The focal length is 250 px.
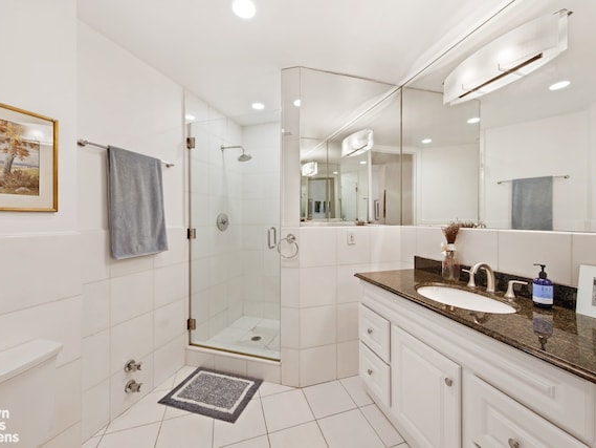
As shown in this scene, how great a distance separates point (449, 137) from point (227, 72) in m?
1.75

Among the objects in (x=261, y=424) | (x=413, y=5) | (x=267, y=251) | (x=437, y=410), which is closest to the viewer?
(x=437, y=410)

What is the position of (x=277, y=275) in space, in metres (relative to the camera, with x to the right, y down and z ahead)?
(-0.19, 0.47, 2.34)

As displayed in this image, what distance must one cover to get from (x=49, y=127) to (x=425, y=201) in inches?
91.4

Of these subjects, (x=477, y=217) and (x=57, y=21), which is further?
(x=477, y=217)

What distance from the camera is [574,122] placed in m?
1.06

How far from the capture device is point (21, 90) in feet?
3.61

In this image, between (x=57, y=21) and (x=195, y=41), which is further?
(x=195, y=41)

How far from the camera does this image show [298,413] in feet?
5.41

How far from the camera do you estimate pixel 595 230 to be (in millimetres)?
1009

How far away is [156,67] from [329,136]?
1398mm

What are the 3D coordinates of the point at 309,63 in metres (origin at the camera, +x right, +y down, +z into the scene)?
(0.09, -1.17, 1.83)

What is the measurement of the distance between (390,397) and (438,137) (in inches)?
71.7

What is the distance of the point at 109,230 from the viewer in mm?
1605

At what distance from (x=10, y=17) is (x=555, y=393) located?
2339 mm

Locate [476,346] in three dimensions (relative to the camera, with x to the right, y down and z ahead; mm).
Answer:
(683, 468, 935)

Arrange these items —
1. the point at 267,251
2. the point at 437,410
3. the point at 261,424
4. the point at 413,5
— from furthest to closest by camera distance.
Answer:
the point at 267,251 > the point at 261,424 > the point at 413,5 > the point at 437,410

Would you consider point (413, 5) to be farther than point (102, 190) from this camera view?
No

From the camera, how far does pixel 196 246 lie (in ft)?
7.74

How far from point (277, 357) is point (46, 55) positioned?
2.23m

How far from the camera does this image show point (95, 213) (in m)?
1.55

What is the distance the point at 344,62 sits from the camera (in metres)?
1.81

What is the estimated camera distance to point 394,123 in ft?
7.13
